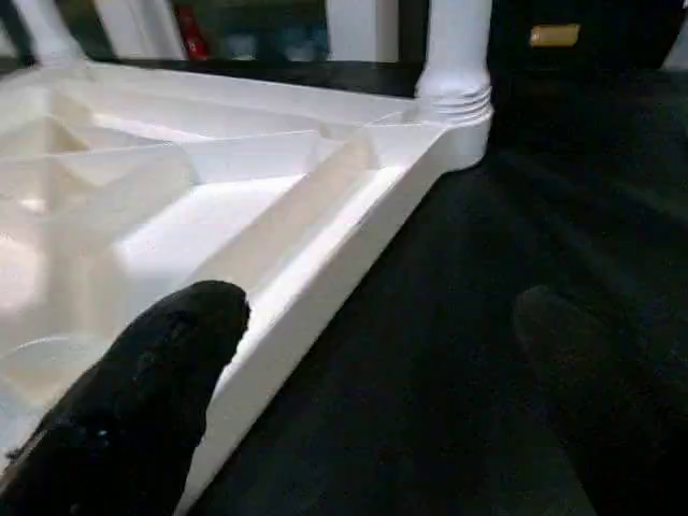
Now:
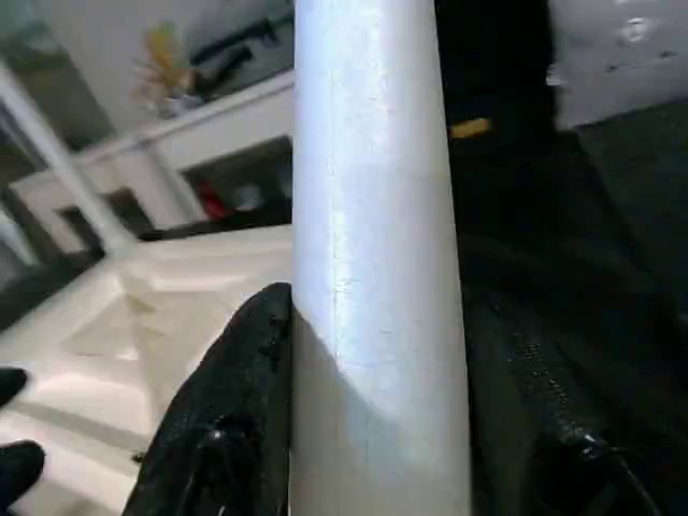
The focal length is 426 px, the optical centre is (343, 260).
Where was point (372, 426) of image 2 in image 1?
out of view
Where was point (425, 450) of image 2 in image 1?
out of view
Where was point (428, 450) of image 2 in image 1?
out of view
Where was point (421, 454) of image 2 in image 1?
out of view
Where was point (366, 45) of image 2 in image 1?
out of view
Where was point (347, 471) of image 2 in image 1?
out of view
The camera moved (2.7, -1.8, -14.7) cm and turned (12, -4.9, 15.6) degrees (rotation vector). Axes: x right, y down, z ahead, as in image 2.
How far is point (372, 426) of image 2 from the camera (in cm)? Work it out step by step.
Same point in image 1: out of view, so can't triangulate
Depth by eye ≈ 8.4 cm
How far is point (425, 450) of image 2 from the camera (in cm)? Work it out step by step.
Same point in image 1: out of view, so can't triangulate
Depth by eye ≈ 8.4 cm
